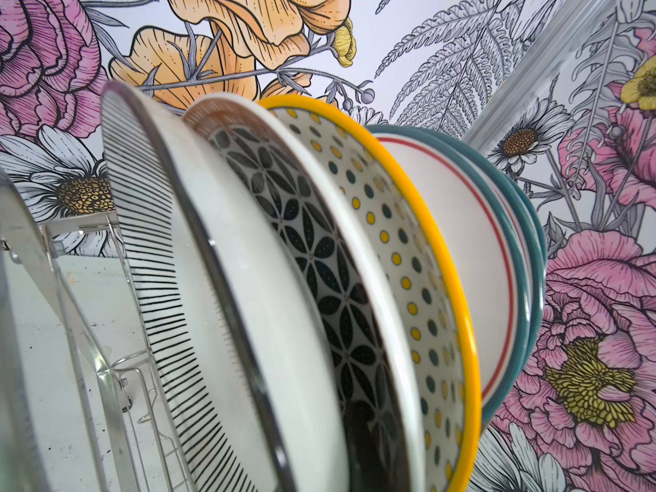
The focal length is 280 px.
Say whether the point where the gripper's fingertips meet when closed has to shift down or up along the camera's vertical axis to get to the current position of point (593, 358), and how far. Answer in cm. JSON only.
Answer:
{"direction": "down", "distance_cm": 8.0}

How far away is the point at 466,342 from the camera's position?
0.076 meters

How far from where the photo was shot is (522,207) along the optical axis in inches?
5.86

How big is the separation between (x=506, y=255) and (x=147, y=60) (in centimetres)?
40.2

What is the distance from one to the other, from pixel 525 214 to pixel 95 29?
42.3cm

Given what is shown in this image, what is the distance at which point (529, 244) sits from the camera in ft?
0.474

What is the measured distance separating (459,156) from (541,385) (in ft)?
1.366

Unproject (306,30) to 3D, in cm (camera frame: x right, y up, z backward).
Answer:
(-2.5, 23.9, -34.1)

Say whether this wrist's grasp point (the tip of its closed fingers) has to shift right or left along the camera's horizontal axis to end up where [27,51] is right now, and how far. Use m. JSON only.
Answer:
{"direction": "left", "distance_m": 0.307}

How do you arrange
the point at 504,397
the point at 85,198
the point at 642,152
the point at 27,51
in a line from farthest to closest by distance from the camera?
the point at 85,198 → the point at 642,152 → the point at 27,51 → the point at 504,397

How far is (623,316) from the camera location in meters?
0.322

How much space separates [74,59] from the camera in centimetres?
31.1

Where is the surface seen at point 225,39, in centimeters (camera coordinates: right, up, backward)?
(-11.7, 22.1, -33.0)

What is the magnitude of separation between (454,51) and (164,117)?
45.5 centimetres

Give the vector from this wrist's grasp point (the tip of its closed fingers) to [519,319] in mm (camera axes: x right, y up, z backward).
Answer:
(94, 21, -41)

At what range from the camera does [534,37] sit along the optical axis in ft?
1.344

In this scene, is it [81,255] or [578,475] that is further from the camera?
[81,255]

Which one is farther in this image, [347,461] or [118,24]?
[118,24]

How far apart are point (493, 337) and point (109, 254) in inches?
23.94

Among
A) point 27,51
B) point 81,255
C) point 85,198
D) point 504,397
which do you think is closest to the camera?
point 504,397

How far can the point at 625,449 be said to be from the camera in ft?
1.005

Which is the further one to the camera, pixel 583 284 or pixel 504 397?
pixel 583 284

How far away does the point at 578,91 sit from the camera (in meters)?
0.387

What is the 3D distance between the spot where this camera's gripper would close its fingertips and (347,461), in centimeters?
2.9

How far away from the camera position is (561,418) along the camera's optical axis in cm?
36.4

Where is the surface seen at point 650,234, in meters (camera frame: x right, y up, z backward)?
(0.369, 0.012, -0.311)

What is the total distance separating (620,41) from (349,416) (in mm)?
534
